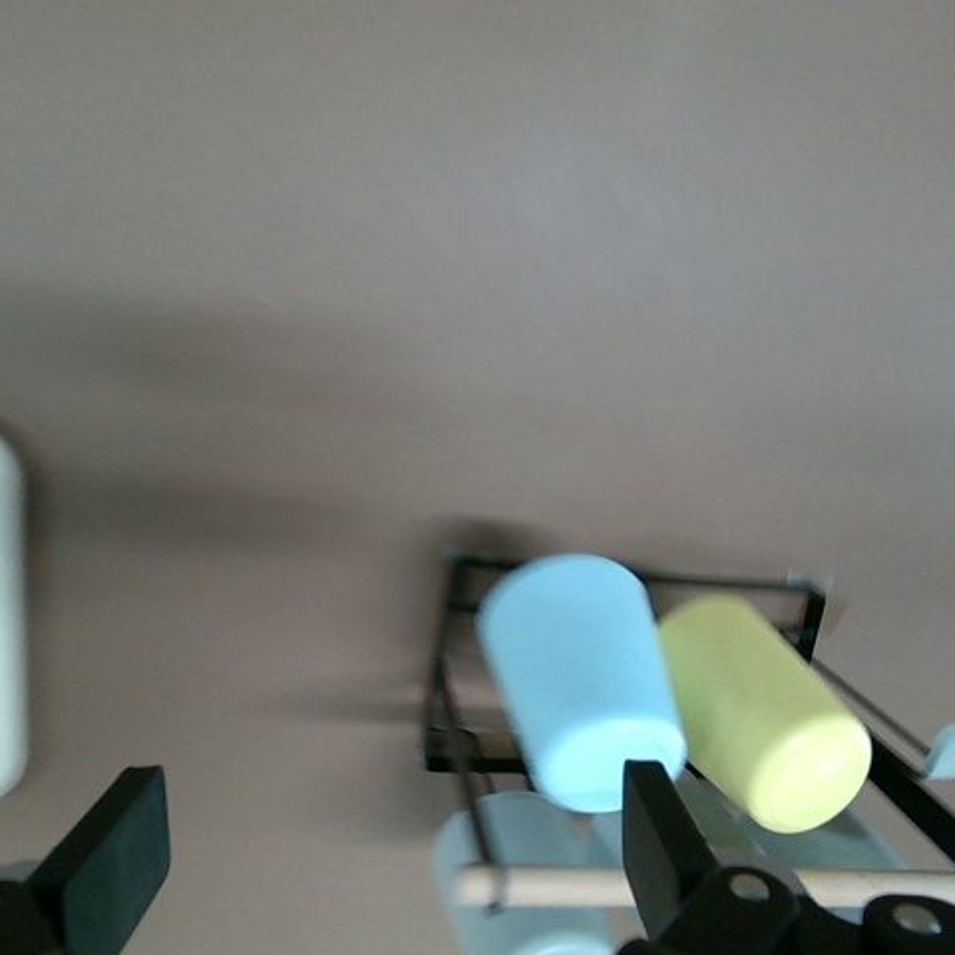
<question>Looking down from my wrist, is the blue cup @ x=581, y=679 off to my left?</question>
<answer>No.</answer>
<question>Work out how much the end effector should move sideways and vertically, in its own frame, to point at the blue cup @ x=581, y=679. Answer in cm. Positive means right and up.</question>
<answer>6.3, -2.6</answer>
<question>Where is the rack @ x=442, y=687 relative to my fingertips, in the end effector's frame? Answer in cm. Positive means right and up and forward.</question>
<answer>0.7, -7.5, 26.6</answer>
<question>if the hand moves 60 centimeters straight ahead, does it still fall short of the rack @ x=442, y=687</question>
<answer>No.</answer>
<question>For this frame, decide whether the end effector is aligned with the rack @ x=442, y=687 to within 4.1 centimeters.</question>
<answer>No.</answer>
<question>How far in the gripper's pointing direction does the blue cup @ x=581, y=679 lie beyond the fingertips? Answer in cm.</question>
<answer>13.6</answer>
